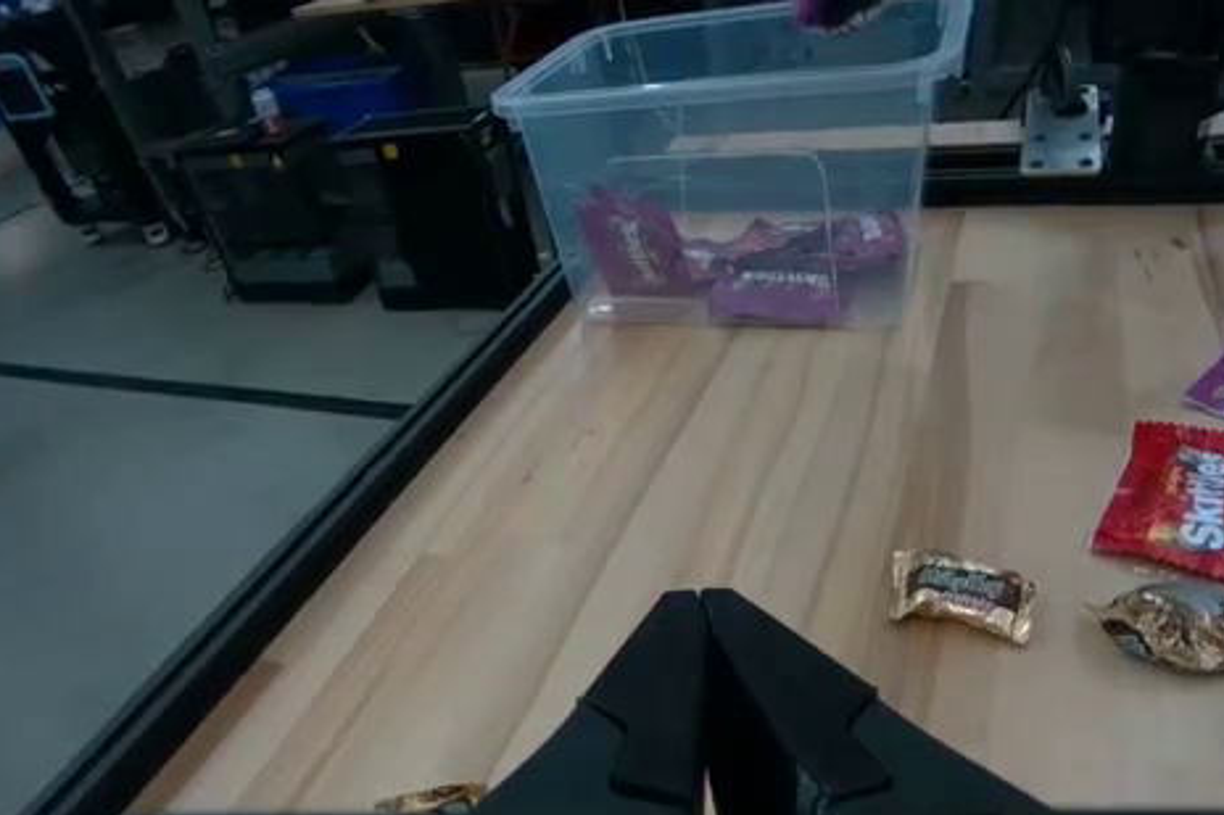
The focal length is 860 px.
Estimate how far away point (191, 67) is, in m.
3.322
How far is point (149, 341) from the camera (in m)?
2.913
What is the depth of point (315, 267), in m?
2.849
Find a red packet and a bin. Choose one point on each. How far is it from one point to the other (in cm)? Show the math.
Red packet: at (1214, 513), depth ~ 32.8 cm
Bin: at (726, 127), depth ~ 45.2 cm
Difference across the image ~ 26.5 cm
Depth difference = 45.2 - 32.8 = 12.4 cm
Total distance = sqrt(difference across the image**2 + depth difference**2) = sqrt(26.5**2 + 12.4**2) = 29.3 cm
